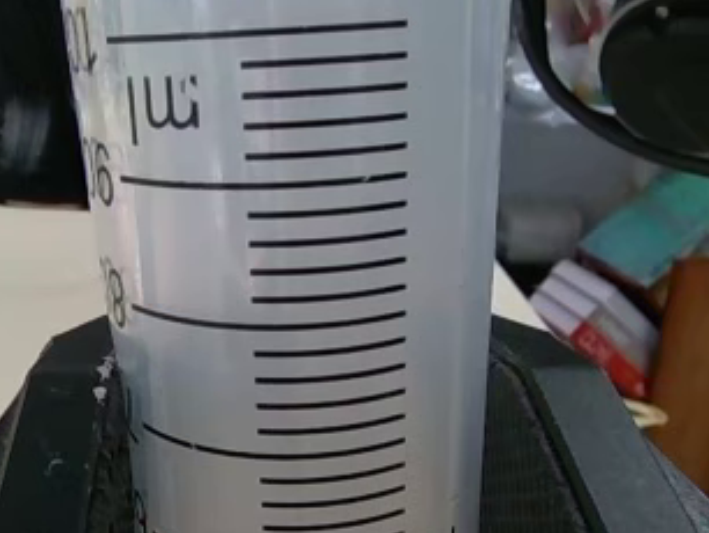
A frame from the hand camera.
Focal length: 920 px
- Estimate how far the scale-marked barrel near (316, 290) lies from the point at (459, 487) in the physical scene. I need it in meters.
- 0.024 m
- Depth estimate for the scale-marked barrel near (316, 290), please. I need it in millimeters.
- 69 mm
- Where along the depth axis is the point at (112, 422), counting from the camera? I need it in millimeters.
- 75 mm
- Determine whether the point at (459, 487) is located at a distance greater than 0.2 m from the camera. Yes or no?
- No
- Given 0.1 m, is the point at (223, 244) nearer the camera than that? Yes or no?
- Yes
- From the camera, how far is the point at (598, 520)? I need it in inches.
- 2.6 in
